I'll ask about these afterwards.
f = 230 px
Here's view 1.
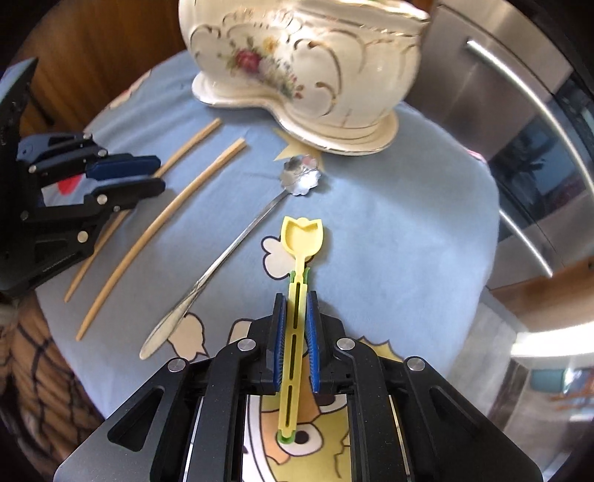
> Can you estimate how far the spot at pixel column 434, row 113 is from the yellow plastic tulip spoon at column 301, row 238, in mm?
344 millimetres
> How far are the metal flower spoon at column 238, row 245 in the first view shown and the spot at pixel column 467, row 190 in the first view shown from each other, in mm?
199 millimetres
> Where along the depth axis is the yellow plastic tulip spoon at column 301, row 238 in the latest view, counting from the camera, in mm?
136 millimetres
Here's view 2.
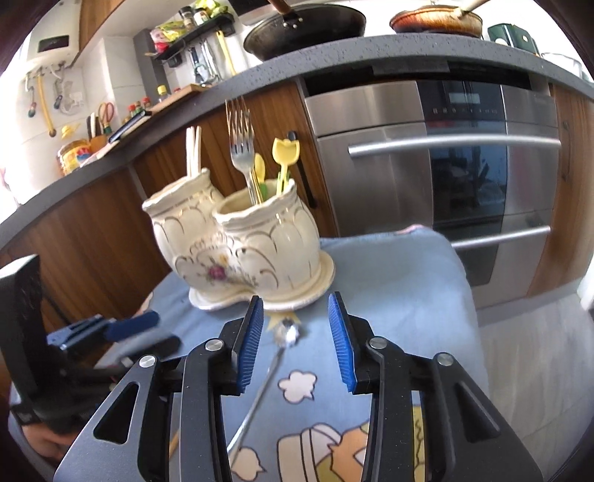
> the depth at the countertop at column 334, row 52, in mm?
255 millimetres
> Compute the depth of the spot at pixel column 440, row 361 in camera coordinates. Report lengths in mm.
64 millimetres
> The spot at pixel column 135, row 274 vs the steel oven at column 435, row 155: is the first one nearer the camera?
no
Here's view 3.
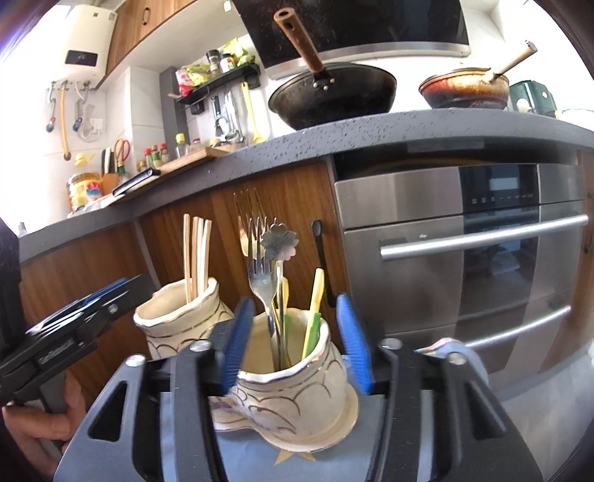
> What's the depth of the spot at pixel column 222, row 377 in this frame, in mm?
66 millimetres
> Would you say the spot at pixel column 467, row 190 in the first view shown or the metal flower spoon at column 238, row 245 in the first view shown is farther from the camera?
the spot at pixel column 467, row 190 in the first view shown
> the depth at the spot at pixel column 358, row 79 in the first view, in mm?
88 millimetres
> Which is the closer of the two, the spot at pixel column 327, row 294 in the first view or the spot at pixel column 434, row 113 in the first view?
the spot at pixel column 327, row 294 in the first view
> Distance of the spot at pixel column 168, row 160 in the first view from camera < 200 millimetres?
yes
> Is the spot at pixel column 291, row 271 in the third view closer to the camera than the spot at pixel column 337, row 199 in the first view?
no
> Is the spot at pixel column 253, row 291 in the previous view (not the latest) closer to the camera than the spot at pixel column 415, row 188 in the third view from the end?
no
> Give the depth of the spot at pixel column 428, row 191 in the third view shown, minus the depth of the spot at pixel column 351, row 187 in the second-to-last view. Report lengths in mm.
-113 millimetres
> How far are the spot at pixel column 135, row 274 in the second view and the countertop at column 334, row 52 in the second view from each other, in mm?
633 millimetres
